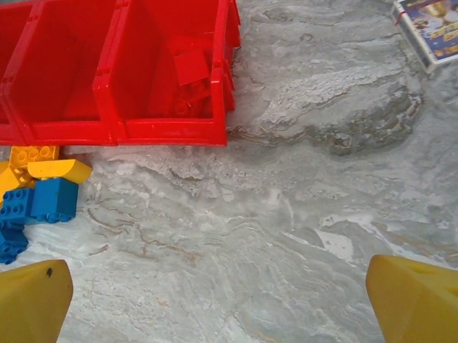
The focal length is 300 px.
To aim the arm at the card near column 433, row 24, jog it 21.8 cm right and 6.6 cm up.
Moving straight along its axis, the tool tip reaches the level of the card near column 433, row 24 after 25.7 cm.
